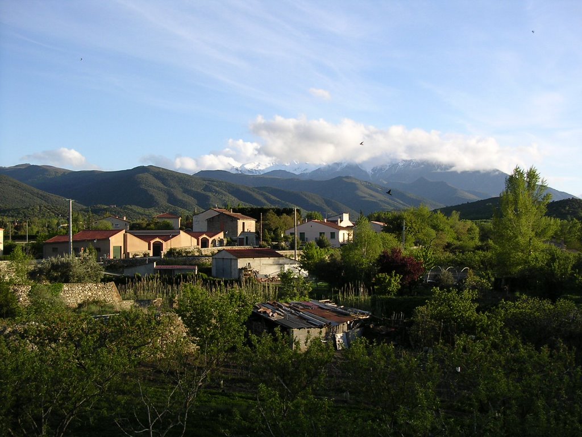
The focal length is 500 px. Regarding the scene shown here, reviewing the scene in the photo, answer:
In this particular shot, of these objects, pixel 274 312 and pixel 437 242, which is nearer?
pixel 274 312

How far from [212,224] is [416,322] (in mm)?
50730

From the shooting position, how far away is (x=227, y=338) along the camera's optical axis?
1039 centimetres

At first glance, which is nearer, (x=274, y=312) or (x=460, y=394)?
(x=460, y=394)

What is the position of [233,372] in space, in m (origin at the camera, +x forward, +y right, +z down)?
(14.41, -1.67, 4.48)

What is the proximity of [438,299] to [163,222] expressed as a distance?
5526cm

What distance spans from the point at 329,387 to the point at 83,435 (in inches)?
194

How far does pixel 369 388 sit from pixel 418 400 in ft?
5.29

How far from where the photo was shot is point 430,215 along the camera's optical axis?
51.9 metres

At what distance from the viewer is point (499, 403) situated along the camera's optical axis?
7730 millimetres

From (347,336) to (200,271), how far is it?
20616 mm

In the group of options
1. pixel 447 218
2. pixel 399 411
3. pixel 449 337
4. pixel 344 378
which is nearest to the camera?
pixel 399 411

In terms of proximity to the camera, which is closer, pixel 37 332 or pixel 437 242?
pixel 37 332

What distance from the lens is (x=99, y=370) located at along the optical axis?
8148 mm

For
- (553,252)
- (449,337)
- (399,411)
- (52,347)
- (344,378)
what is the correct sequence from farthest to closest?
(553,252), (449,337), (344,378), (52,347), (399,411)

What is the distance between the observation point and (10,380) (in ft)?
23.8

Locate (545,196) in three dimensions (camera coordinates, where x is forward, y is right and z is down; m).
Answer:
(26.75, 13.70, -1.21)

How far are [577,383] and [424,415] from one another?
4.19 meters

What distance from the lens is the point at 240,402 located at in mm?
11594

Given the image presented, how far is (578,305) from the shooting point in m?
17.6

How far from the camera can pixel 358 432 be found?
643cm

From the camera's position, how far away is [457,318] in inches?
600

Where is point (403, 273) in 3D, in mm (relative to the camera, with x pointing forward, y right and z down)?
(26062, 5892, 2909)
